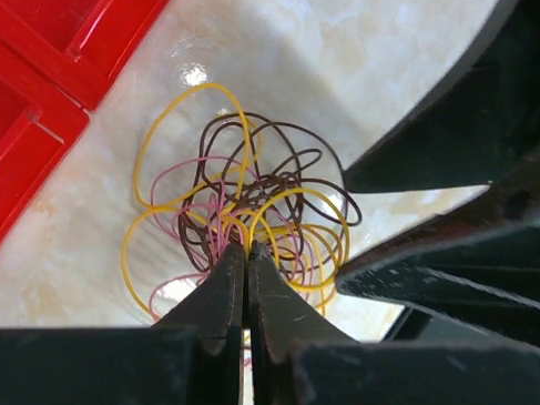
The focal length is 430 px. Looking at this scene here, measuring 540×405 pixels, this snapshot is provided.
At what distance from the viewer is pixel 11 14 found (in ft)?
0.440

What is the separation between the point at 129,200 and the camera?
21.9cm

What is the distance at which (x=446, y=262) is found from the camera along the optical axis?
0.140 m

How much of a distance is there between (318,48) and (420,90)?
7.4cm

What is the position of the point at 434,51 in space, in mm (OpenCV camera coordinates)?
(104, -96, 280)

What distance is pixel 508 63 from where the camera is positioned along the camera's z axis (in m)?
0.156

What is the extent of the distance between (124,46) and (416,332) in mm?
244

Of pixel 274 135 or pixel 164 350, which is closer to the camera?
pixel 164 350

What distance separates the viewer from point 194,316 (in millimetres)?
84

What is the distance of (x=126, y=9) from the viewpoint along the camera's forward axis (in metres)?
0.176

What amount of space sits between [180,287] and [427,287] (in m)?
0.131

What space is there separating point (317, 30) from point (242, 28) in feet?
0.149

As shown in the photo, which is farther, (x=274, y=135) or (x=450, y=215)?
(x=274, y=135)

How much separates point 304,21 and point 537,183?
0.578 feet

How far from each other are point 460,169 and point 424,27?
0.128 m

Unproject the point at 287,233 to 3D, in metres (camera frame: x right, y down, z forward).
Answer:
(0.010, 0.017, 0.246)

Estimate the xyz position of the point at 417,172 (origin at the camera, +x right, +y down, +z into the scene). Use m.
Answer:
(0.066, -0.013, 0.198)

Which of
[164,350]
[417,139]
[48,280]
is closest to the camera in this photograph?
[164,350]

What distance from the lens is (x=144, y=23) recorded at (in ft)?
0.611

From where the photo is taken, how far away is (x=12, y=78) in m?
0.144

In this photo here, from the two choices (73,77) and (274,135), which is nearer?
(73,77)

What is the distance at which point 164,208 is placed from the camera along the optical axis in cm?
22.5

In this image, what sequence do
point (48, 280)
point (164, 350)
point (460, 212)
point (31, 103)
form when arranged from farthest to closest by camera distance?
point (48, 280)
point (31, 103)
point (460, 212)
point (164, 350)
